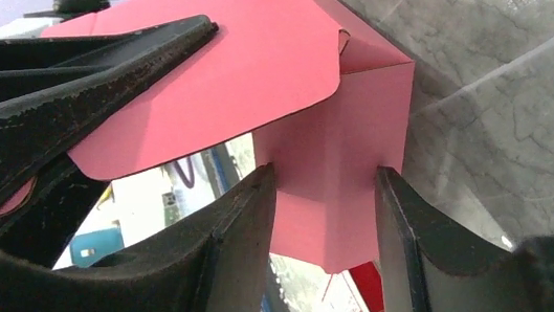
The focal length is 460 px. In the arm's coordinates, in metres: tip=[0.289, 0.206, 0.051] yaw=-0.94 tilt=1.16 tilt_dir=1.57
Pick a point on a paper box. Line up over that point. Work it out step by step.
Paper box: pixel (300, 79)
Going straight down, the gripper lands at: (325, 176)
Gap right in the image ≈ 0.014 m (as if seen from straight overhead; perspective puts the point's pixel left of the landing spot)
Gap up in the image ≈ 0.037 m
Image right, in the arm's axes = (cos(yaw), sin(yaw)) = (cos(-0.94), sin(-0.94)) = (0.590, -0.808)
Image up, in the arm's axes = (-sin(yaw), cos(yaw)) = (0.808, 0.590)
Move = gap right × image right + gap up × image up = 0.014 × (0.590, -0.808) + 0.037 × (0.808, 0.590) = (0.038, 0.011) m
Target = tip + move = (0.289, 0.206) + (0.038, 0.011) = (0.327, 0.217) m
Distance to move = √(0.038² + 0.011²) = 0.040 m
Lined up already (within 0.02 m)? 0.040 ≥ 0.02, so no
